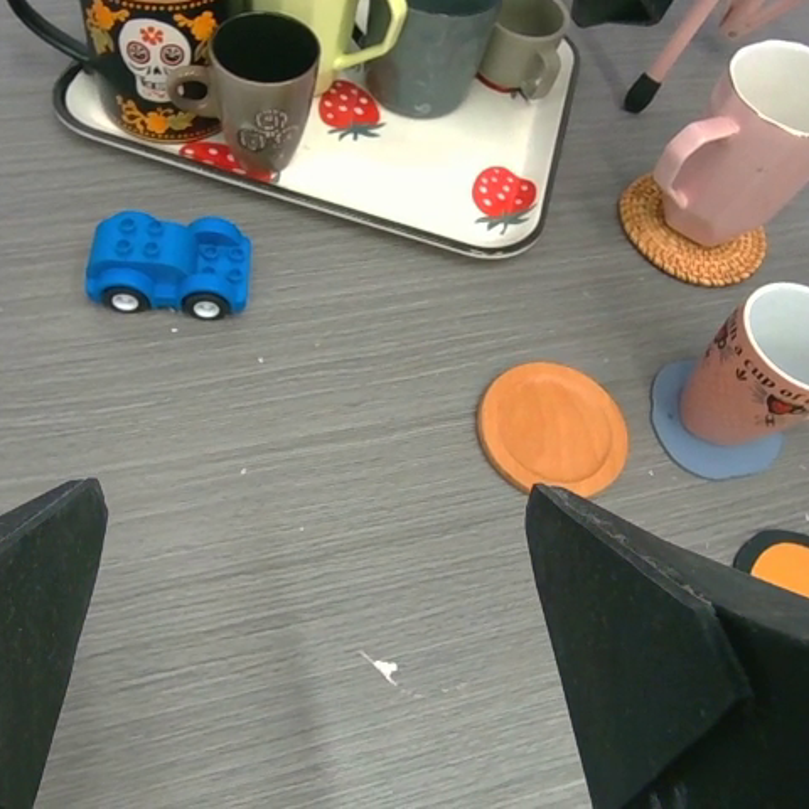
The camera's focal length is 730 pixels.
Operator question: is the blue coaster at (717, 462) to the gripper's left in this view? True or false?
False.
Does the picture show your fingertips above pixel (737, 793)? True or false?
True.
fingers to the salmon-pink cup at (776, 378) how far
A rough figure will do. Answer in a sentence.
Right now, the salmon-pink cup at (776, 378) is 312 millimeters from the gripper tips.
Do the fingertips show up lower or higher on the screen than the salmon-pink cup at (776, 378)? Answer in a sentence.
The fingertips are lower in the photo.
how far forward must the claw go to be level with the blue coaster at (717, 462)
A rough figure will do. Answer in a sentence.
Projected onto the approach axis, the distance from the fingertips to the blue coaster at (717, 462) comes to 170 millimeters.
